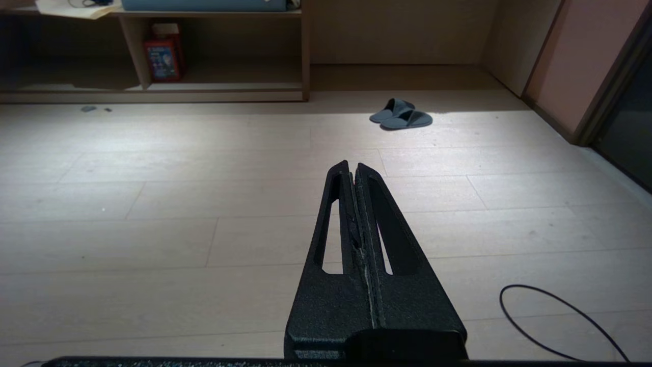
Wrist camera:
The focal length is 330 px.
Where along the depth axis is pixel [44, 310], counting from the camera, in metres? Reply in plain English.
Pixel [44, 310] has a depth from the camera of 0.81 meters.
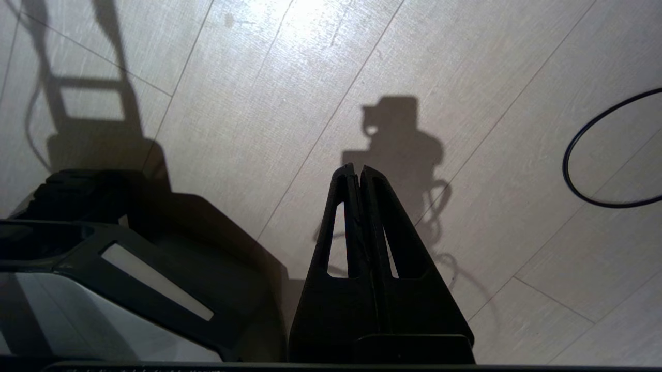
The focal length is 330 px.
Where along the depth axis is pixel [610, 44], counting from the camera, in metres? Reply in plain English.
Pixel [610, 44] has a depth from the camera of 0.42 meters.
